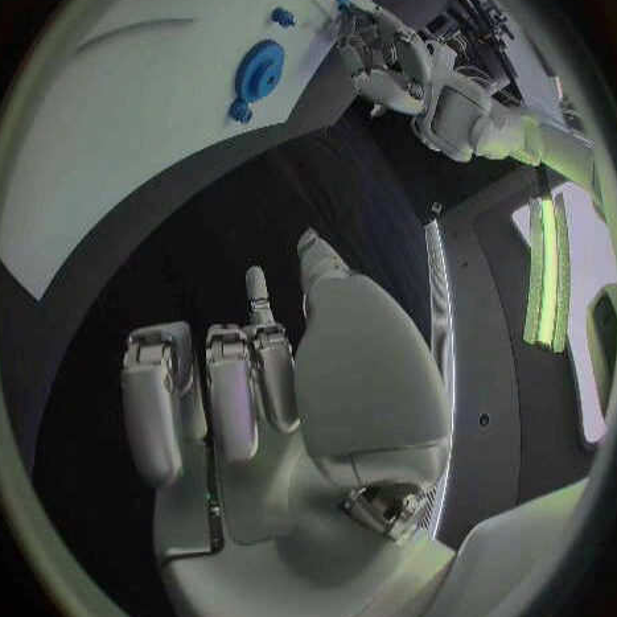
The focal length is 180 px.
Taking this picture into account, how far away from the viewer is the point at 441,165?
6.016ft

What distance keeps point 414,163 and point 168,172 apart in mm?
2995

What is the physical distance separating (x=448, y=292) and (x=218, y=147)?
96.02 inches

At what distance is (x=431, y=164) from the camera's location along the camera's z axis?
1.901 meters

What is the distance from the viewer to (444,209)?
86.69 inches

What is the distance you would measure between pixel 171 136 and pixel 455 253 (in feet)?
9.148

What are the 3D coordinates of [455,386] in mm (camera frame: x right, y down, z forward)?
(1401, 595, 1299)

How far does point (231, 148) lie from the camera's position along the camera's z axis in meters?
0.193

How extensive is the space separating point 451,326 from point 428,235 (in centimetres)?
144.3

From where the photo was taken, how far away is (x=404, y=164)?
2.073 meters

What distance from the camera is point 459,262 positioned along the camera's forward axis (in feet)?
5.826

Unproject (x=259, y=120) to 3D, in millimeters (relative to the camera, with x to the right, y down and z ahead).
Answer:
(-68, -212, 191)

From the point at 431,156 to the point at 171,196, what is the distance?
303.4 cm

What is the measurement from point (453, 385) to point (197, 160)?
6.733 ft

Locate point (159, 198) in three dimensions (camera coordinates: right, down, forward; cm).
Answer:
(-15.6, -9.2, 13.3)

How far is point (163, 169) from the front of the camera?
0.111 m

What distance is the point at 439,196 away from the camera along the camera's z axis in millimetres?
2119

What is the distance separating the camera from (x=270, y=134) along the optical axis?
0.811 feet
